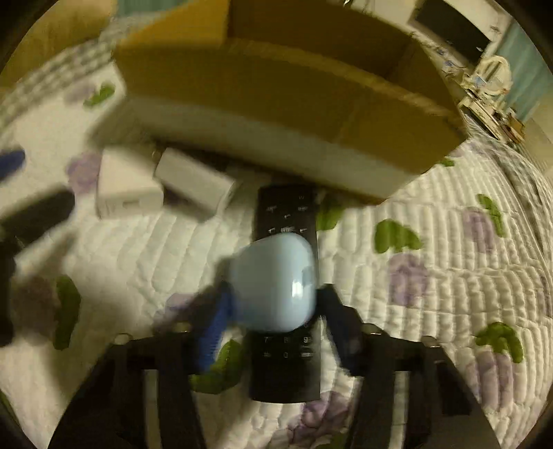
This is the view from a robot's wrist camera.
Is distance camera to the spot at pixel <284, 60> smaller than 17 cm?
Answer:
yep
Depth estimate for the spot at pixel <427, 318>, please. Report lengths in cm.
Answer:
It's roughly 11.8 cm from the lens.
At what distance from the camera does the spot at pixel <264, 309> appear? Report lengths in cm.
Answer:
Approximately 9.9 cm.
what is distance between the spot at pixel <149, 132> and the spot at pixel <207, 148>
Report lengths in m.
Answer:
Best guess: 0.058 m.
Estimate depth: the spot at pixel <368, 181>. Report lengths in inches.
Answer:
Roughly 5.4 in.
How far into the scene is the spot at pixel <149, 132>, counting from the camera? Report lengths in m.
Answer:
Somewhere near 0.139 m.
